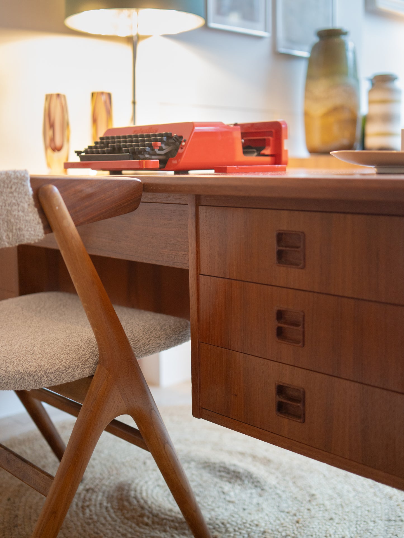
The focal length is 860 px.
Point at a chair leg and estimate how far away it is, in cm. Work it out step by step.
Location: (42, 422)
Opposite edges: (22, 390), (62, 456)
Span in the image = sqrt((62 - 22)^2 + (456 - 390)^2) = 77 px
Physical span: about 15.9 cm
Distance from the camera = focal length * physical span / span in the image = 860 * 15.9 / 77 = 177.6 cm
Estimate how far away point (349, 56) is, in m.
2.395
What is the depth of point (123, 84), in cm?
224.3
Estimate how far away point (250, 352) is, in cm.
136.5
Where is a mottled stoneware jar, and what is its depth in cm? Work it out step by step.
Location: (331, 93)
Opposite edges: (330, 150), (333, 28)
Span in the image = sqrt((333 - 330)^2 + (150 - 28)^2) = 122 px
Physical span: about 34.1 cm
Distance from the camera = focal length * physical span / span in the image = 860 * 34.1 / 122 = 240.4 cm
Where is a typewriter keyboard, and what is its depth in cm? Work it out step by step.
Location: (133, 147)
Opposite edges: (75, 152), (180, 144)
Span in the image = sqrt((180 - 75)^2 + (152 - 144)^2) = 105 px
Physical span: about 19.5 cm
Distance from the camera = focal length * physical span / span in the image = 860 * 19.5 / 105 = 159.7 cm
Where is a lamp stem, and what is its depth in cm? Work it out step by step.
Location: (134, 76)
Opposite edges: (134, 124), (136, 33)
Span in the image = sqrt((136 - 134)^2 + (124 - 33)^2) = 91 px
Physical span: about 22.1 cm
Distance from the camera = focal length * physical span / span in the image = 860 * 22.1 / 91 = 208.9 cm
